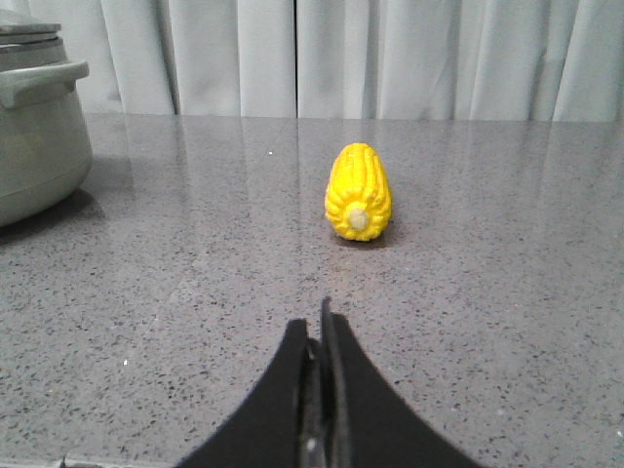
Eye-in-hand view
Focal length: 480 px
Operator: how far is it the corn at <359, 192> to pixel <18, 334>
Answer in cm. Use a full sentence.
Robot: From the corn at <359, 192> to pixel <18, 334> it is 22.3 cm.
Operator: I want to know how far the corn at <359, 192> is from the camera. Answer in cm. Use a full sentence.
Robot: The camera is separated from the corn at <359, 192> by 33.7 cm.
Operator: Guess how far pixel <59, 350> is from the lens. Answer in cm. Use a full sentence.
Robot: In this image, the depth of pixel <59, 350> is roughly 25.2 cm.
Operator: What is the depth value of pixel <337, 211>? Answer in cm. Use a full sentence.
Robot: Looking through the camera, pixel <337, 211> is about 34.3 cm away.
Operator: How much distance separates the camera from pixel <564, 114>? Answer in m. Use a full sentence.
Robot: The range from the camera to pixel <564, 114> is 0.718 m.
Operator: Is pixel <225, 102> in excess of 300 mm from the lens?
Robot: Yes
